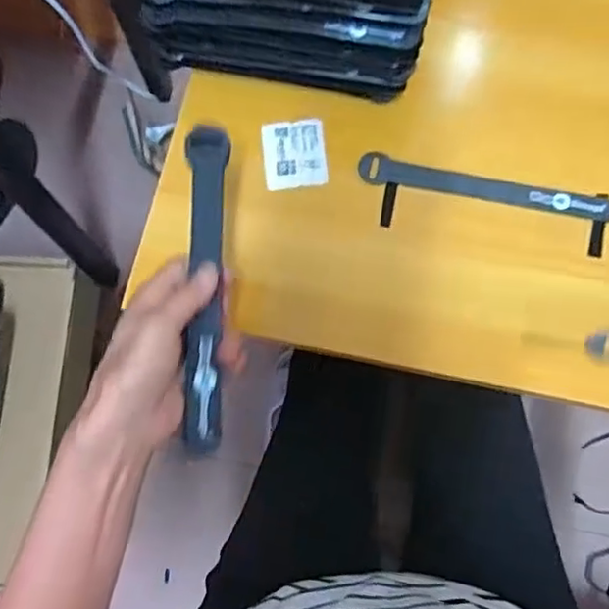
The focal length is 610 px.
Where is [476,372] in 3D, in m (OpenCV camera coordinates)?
(0.132, 0.054, 0.464)

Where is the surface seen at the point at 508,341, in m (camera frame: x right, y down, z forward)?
(0.155, 0.031, 0.460)

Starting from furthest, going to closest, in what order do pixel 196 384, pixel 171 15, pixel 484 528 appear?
1. pixel 484 528
2. pixel 171 15
3. pixel 196 384

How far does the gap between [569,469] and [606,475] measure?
6.0cm

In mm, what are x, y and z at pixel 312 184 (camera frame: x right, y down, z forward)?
(7, -92, 500)

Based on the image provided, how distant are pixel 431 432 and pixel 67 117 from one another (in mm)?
885

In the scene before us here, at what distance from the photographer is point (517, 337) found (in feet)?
1.50

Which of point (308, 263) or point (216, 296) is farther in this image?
point (308, 263)

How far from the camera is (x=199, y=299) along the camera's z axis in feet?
1.17

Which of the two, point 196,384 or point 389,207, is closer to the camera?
point 196,384

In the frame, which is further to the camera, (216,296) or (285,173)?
(285,173)

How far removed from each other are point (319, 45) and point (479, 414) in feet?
1.12

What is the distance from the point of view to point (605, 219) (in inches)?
18.78

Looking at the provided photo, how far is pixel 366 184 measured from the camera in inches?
19.64

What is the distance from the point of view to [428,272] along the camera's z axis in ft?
1.57

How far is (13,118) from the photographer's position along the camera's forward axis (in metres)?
1.10

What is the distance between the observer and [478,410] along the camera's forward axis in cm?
56.1

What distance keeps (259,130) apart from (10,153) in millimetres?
758

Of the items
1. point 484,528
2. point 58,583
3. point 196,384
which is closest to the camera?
point 58,583

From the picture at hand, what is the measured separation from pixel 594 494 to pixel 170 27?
2.695ft

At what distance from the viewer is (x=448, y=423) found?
1.864 feet

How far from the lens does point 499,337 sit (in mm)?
462

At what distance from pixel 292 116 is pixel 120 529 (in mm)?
348
